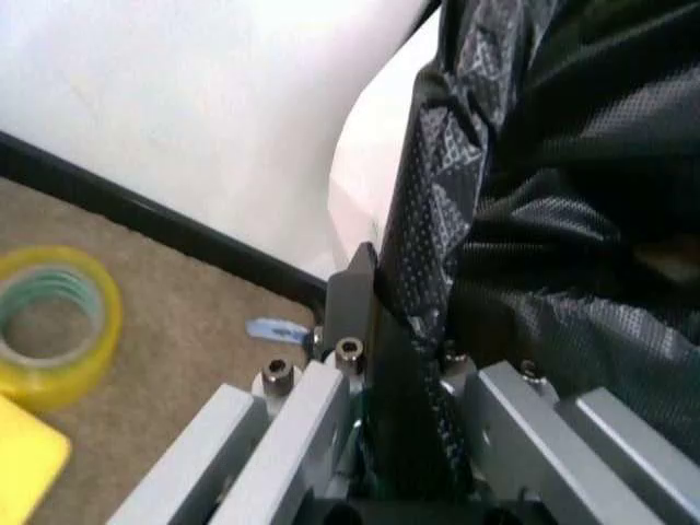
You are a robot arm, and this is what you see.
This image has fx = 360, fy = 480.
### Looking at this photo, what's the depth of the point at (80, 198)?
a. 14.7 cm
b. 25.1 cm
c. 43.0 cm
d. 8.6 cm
c

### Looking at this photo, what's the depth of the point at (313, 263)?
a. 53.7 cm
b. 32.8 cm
a

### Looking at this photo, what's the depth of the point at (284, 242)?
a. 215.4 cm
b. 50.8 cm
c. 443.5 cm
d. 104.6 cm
b

